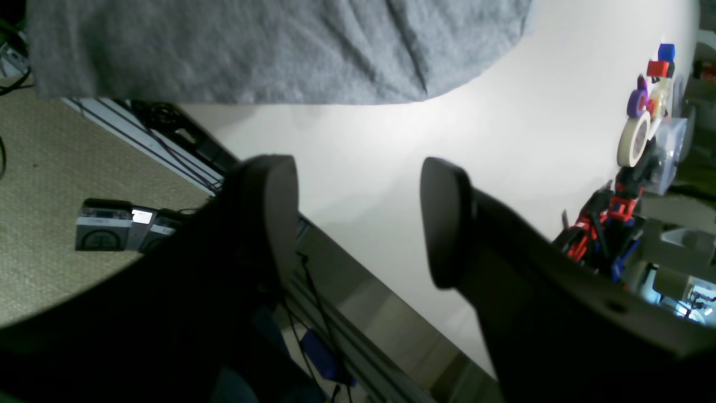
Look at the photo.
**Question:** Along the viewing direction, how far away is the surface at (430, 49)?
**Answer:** 254 mm

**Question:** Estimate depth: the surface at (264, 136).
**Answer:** 193 mm

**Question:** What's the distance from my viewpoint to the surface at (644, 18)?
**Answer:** 563 mm

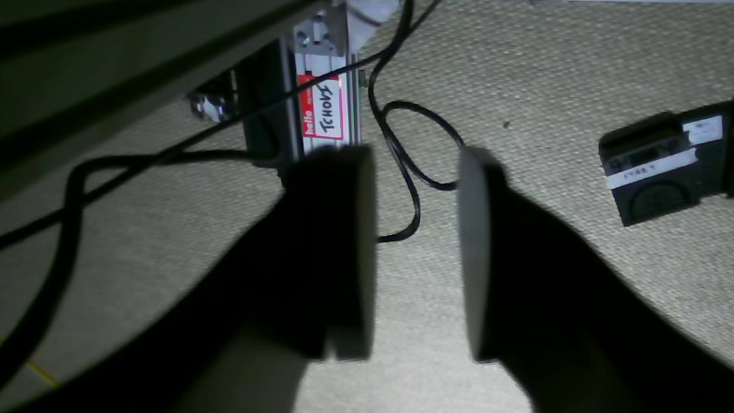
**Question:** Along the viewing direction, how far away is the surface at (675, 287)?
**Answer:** 679 mm

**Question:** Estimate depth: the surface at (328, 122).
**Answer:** 591 mm

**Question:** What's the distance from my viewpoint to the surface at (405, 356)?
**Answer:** 886 mm

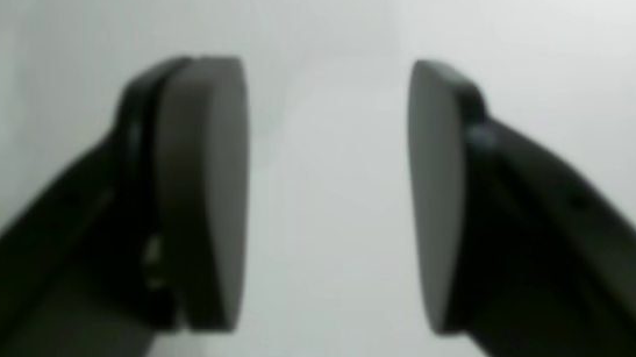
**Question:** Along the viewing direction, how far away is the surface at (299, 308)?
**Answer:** 205 mm

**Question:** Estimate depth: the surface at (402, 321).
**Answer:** 207 mm

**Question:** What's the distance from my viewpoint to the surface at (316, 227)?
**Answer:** 206 mm

